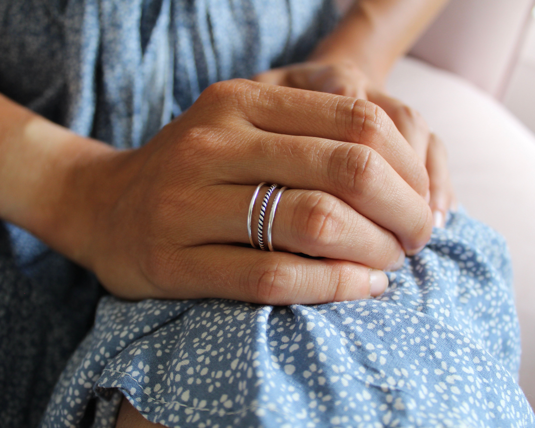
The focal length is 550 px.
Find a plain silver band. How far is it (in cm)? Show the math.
Pixel: (272, 217)
Edges: (269, 250), (284, 185)
Size in the image = sqrt((284 - 269)^2 + (250 - 185)^2) = 67 px
Physical size ≈ 1.7 cm
Distance = focal length * physical size / size in the image = 550 * 1.7 / 67 = 14.0 cm
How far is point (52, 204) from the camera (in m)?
0.199
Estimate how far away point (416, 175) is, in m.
0.160
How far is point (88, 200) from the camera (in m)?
0.194
